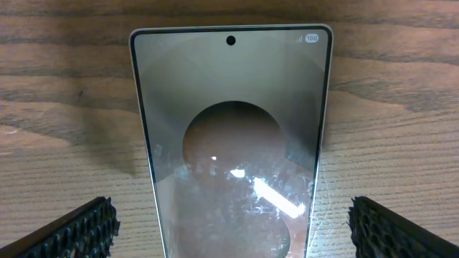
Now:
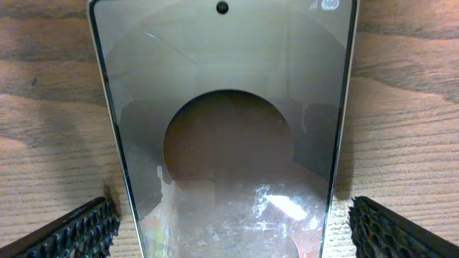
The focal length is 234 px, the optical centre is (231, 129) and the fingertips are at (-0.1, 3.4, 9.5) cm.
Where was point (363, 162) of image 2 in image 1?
[342, 159]
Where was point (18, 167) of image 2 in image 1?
[62, 161]
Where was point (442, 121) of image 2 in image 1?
[404, 126]
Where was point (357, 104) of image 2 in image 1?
[336, 112]
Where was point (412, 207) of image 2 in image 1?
[383, 196]
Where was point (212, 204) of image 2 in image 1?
[220, 191]
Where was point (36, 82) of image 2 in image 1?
[82, 93]
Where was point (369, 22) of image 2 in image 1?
[344, 49]
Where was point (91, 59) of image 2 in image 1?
[126, 76]
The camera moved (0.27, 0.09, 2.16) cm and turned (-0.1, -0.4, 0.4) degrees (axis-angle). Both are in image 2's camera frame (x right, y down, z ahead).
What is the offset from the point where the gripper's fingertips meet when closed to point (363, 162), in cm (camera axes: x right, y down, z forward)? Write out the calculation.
Match in image 1: (342, 159)
Lens distortion: small
With the camera's turn undone = (342, 159) rotated by (0.1, 0.4, -0.4) degrees = (344, 158)
Shift in x = 344 - 363 = -19 px
Pixels from centre = 344 - 231 = 113 px
Depth = (focal length * move right - pixels from centre * move ahead) / shift = (234 * 0.27 - 113 * 2.16) / (-19) = (63.18 - 244.08) / (-19) = -180.9 / (-19) = 9.5 cm
Right of the camera = (x - centre x) * depth / focal length = (363 - 231) * 9.5 / 234 = 5.4 cm
Down from the camera = (y - centre y) * depth / focal length = (162 - 129) * 9.5 / 234 = 1.3 cm
From the fingertips = (right, down, depth) - fingertips = (5.4, 1.3, 9.5) - (-0.1, 3.4, 9.5) = (5.5, -2.1, 0.0) cm
Between the fingers? no
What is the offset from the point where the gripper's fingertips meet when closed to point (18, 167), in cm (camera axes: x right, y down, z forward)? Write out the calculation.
Match in image 1: (62, 161)
Lens distortion: small
With the camera's turn undone = (62, 161) rotated by (0.1, 0.4, -0.4) degrees = (65, 162)
Shift in x = 65 - 18 = 47 px
Pixels from centre = 65 - 231 = -166 px
Depth = (focal length * move right - pixels from centre * move ahead) / shift = (234 * 0.27 - (-166) * 2.16) / 47 = (63.18 - (-358.56)) / 47 = 421.74 / 47 = 9.0 cm
Right of the camera = (x - centre x) * depth / focal length = (18 - 231) * 9.0 / 234 = -8.2 cm
Down from the camera = (y - centre y) * depth / focal length = (167 - 129) * 9.0 / 234 = 1.5 cm
From the fingertips = (right, down, depth) - fingertips = (-8.2, 1.5, 9.0) - (-0.1, 3.4, 9.5) = (-8.1, -1.9, -0.5) cm
Between the fingers? no
